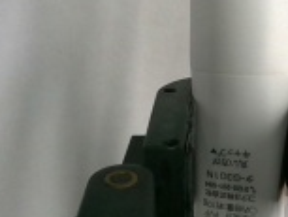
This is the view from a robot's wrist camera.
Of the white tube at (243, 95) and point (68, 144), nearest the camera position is the white tube at (243, 95).
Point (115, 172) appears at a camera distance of 0.071 m.
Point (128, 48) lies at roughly 0.150 m from the camera.
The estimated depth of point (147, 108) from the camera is 0.154 m.
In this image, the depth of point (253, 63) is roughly 0.071 m.
